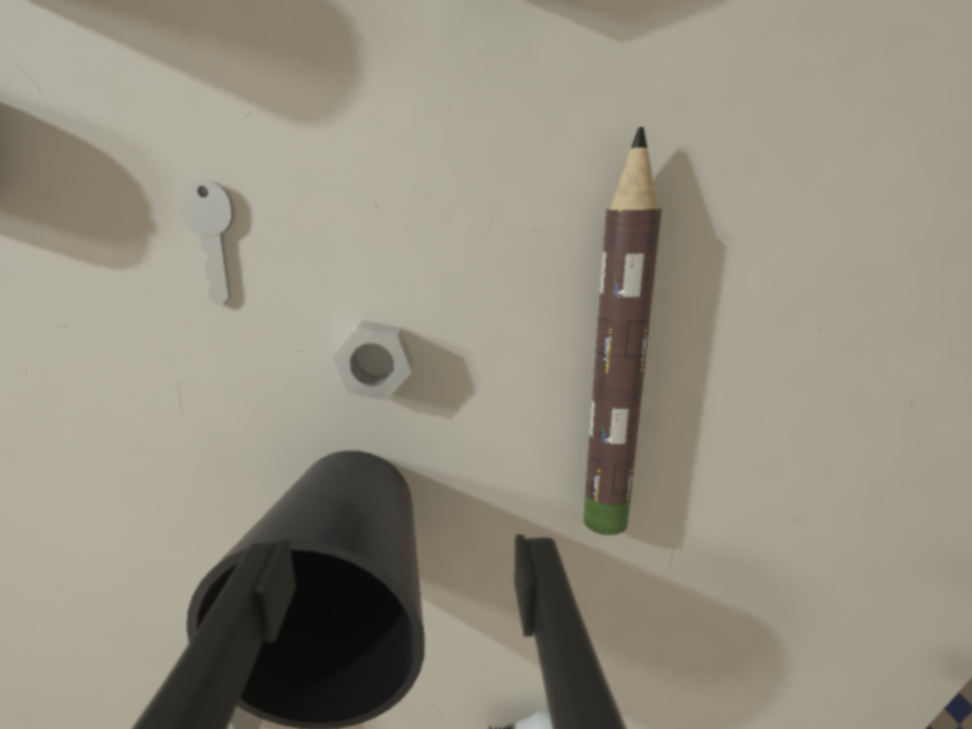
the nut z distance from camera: 21 cm
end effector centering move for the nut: left: 2 cm and up: 0 cm
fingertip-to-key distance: 15 cm
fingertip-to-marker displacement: right: 7 cm, up: 2 cm and forward: 10 cm
